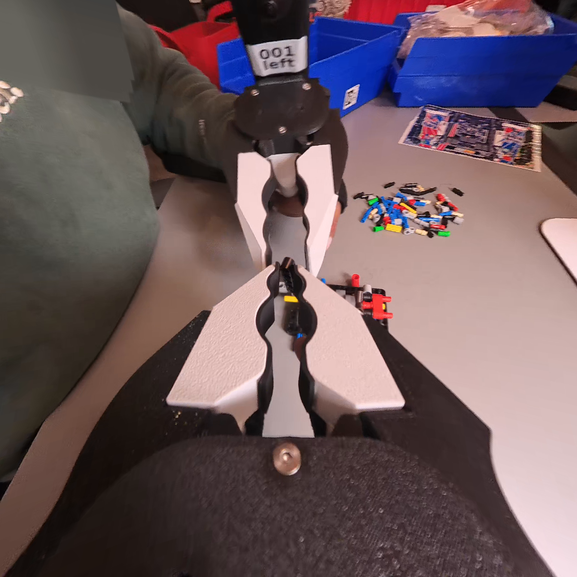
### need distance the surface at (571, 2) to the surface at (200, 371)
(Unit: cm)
429.4 cm

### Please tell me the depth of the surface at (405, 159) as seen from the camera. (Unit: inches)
15.0 in

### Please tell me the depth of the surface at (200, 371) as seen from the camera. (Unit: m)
0.072 m

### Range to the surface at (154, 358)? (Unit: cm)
7.5 cm

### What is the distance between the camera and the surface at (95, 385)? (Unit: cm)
20.3 cm

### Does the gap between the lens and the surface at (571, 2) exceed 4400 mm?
no

